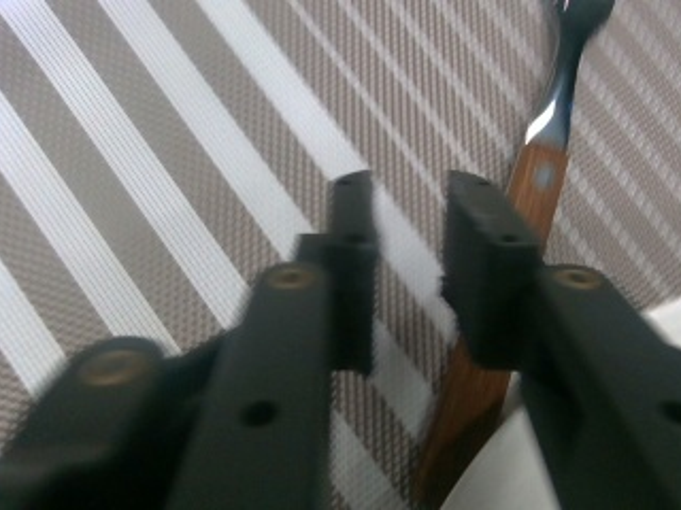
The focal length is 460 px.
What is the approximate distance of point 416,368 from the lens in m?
0.124

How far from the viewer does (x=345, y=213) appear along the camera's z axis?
0.305ft

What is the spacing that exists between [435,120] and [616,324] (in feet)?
0.289

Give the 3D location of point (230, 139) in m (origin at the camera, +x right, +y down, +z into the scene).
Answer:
(-0.031, -0.033, 0.134)

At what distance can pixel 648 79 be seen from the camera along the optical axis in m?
0.141

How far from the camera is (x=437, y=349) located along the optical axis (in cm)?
12.5

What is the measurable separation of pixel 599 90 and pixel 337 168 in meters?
0.088

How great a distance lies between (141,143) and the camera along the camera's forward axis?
0.434 ft

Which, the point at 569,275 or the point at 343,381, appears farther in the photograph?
the point at 343,381

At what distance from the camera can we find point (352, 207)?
0.312 feet

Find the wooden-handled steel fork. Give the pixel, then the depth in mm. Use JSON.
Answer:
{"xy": [471, 406], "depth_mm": 107}

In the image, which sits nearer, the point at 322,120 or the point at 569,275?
the point at 569,275

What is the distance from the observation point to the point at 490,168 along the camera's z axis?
0.440 feet

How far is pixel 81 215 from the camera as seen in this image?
128 millimetres

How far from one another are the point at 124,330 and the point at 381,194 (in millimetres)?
77

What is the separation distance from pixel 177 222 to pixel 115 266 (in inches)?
0.76

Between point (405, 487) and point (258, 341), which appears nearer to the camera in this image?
point (258, 341)

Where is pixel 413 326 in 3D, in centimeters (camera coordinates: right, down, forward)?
(2.0, 2.0, 12.6)
